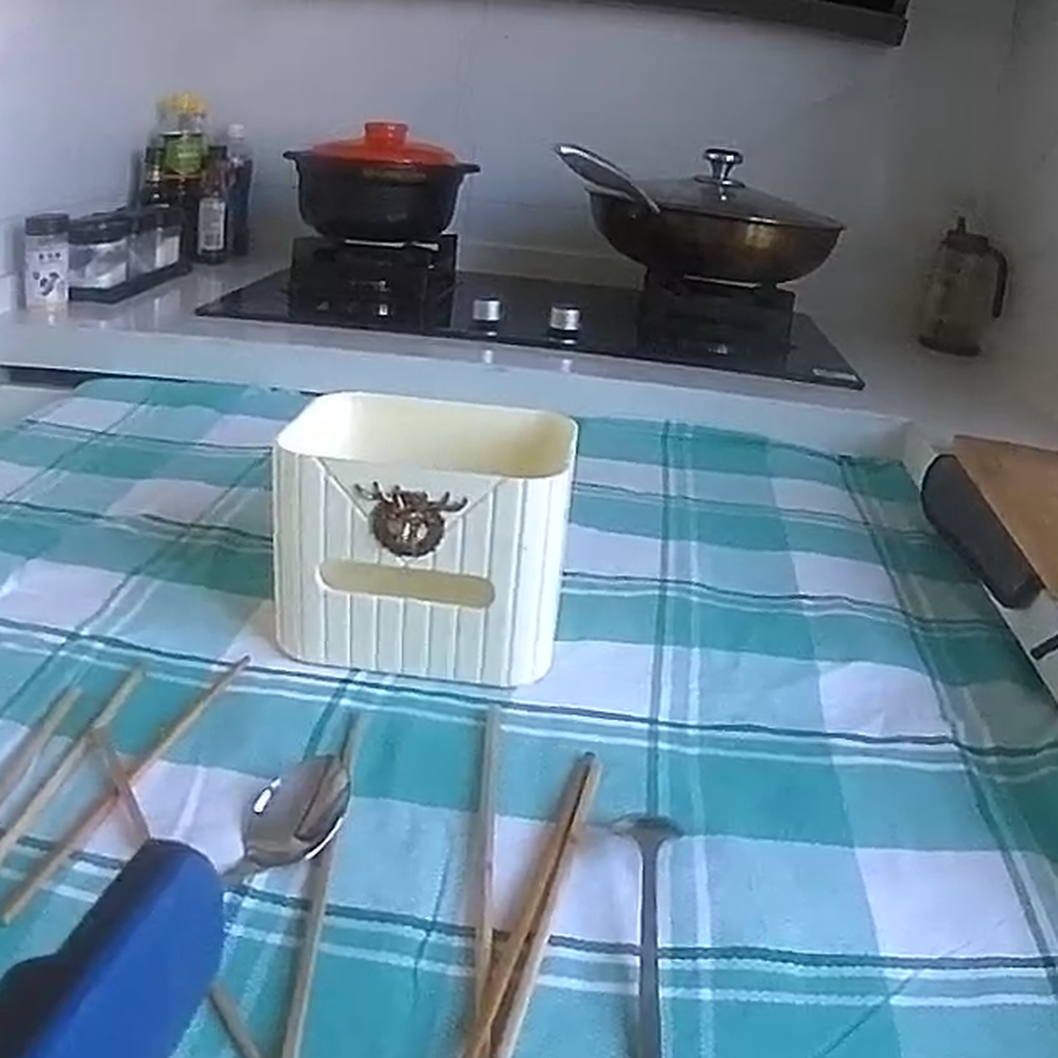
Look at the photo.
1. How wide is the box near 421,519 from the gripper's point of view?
~15.8 centimeters.
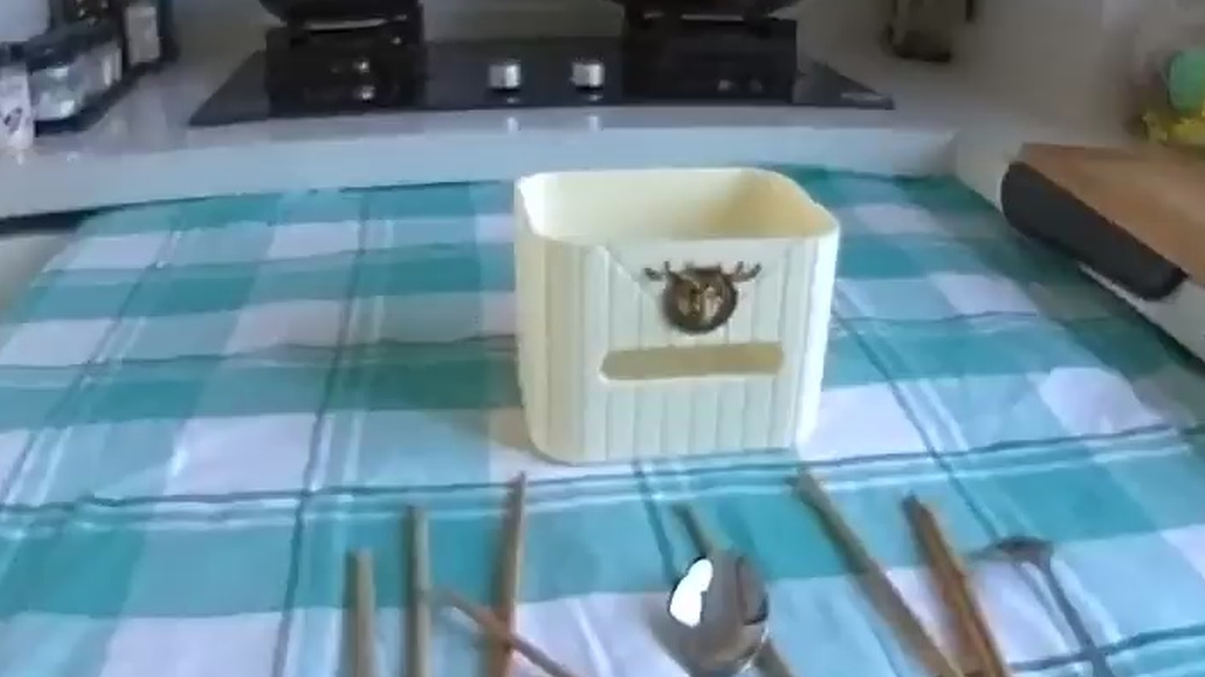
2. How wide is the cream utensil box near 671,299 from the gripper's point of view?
~16.1 centimeters.
